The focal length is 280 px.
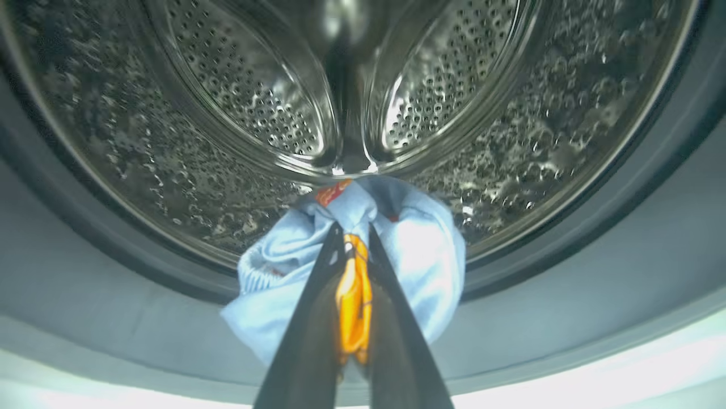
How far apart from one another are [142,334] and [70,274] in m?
0.06

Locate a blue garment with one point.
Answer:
(420, 239)

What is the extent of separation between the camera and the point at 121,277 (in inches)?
7.15

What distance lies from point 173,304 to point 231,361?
0.06m

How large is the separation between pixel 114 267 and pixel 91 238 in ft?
0.08

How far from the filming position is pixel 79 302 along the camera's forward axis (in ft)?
0.49

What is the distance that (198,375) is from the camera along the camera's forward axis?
19.0 cm

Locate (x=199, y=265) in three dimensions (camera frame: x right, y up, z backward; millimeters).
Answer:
(-139, -59, -240)

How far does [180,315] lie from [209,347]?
0.106 ft

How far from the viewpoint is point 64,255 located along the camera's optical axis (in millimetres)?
148

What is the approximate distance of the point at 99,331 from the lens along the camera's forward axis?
155 millimetres

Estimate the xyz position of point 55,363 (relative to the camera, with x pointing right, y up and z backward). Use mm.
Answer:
(-153, -83, -130)

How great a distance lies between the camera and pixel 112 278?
0.572ft

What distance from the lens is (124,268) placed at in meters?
0.18

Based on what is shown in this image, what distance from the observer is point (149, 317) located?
7.31 inches
